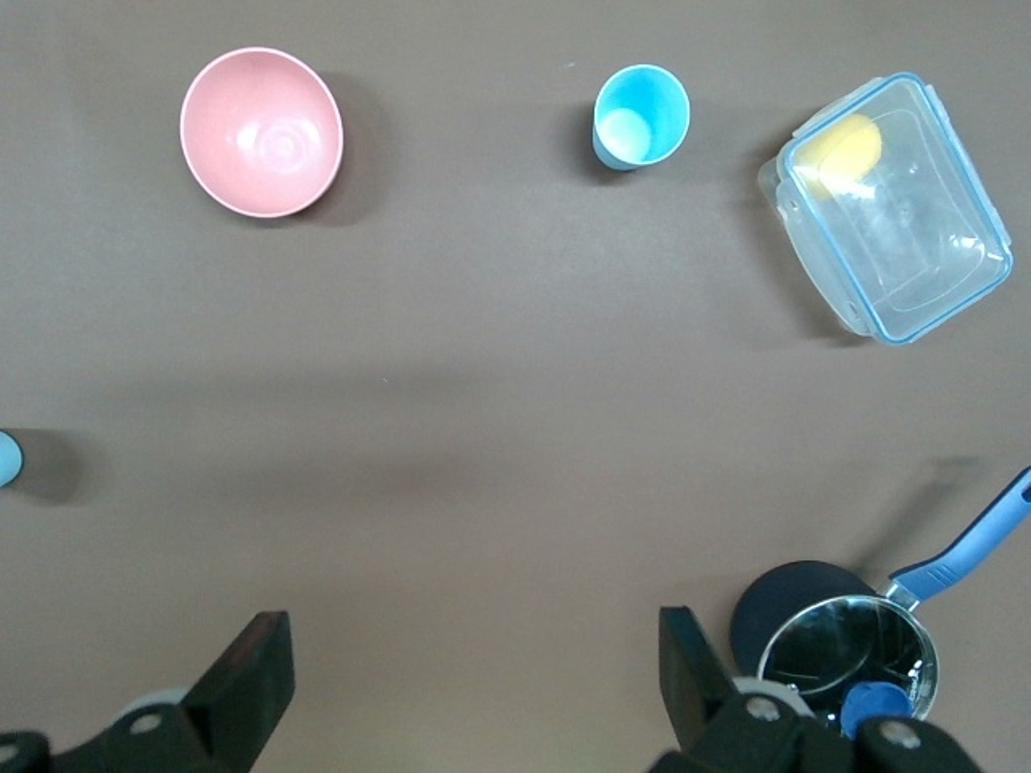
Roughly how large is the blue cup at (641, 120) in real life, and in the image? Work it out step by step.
Physical size ≈ 9.0 cm
Edge pixels: (641, 65), (641, 166)
Size in the image = 166 − 65 = 101 px
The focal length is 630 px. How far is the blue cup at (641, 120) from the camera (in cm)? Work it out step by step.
Distance = focal length × physical size ÷ size in the image = 630 × 9.0 ÷ 101 = 56.1 cm
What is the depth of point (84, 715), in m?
0.65
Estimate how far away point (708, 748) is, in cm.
9.3
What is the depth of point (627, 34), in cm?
55.9
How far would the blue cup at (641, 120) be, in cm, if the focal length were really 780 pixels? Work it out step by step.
Distance = focal length × physical size ÷ size in the image = 780 × 9.0 ÷ 101 = 69.5 cm
